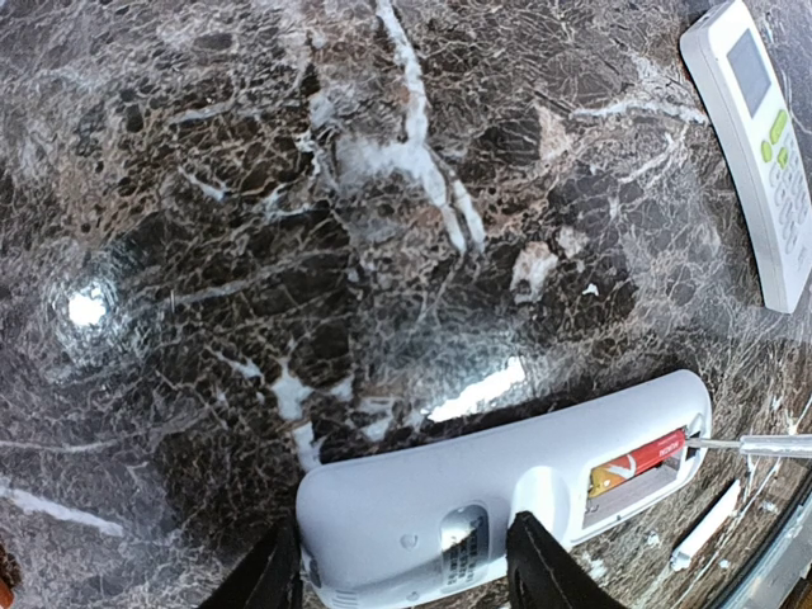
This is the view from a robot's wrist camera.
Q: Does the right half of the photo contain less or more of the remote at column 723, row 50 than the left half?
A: more
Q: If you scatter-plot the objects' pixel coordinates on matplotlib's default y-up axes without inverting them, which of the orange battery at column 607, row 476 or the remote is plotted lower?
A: the remote
